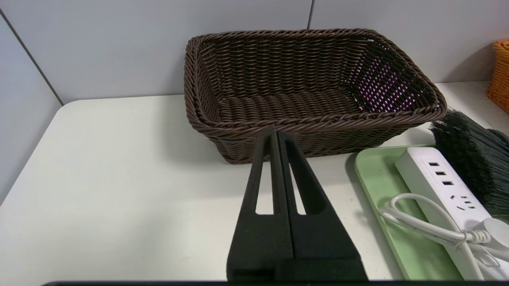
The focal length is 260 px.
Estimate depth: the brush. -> 303 millimeters.
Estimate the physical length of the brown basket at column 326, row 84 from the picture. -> 295 millimeters.
